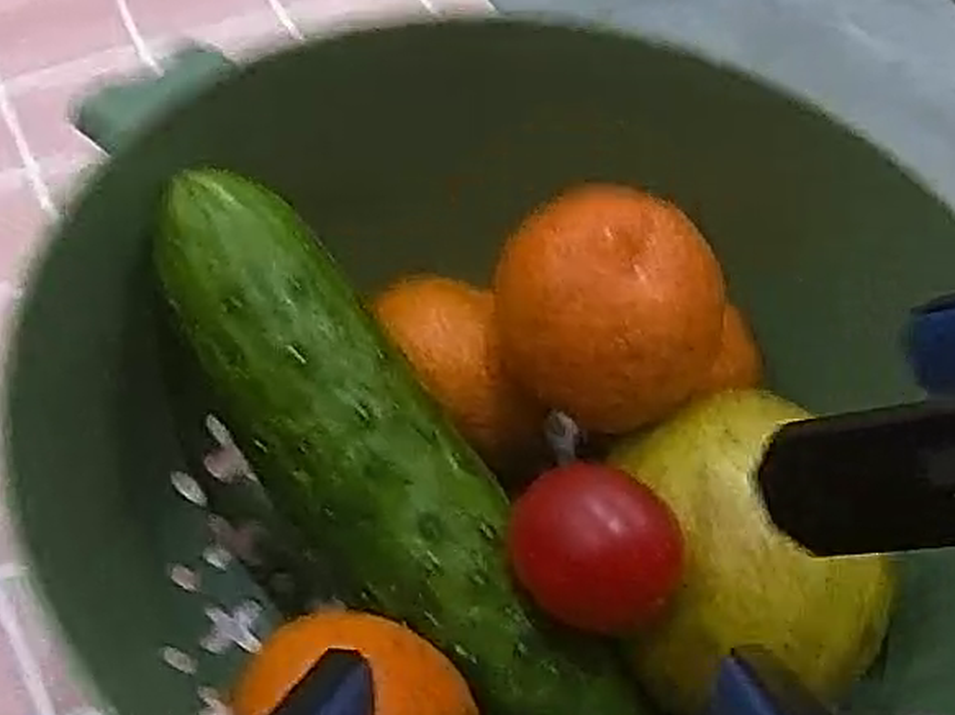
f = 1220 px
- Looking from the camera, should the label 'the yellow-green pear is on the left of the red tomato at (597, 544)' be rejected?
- Yes
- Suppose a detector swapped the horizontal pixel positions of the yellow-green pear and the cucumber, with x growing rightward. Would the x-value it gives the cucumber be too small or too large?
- Too large
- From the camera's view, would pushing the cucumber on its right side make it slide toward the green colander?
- No
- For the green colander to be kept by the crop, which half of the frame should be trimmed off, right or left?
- Left
